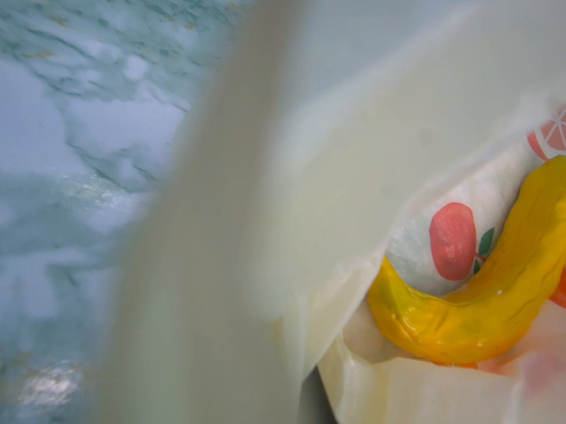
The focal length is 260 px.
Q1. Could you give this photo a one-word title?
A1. Banana

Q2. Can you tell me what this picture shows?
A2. A shiny yellow banana lies on a fruit-patterned surface at the right, with blurry cream-coloured shapes in front and a blue-green marbled surface at the left.

Q3. Can you tell if the banana @ <484, 300> is closer to the camera than point <511, 207>? Reply YES or NO.
A3. YES

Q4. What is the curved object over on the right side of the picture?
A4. A yellow banana

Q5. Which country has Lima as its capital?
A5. Lima is the capital of Peru.

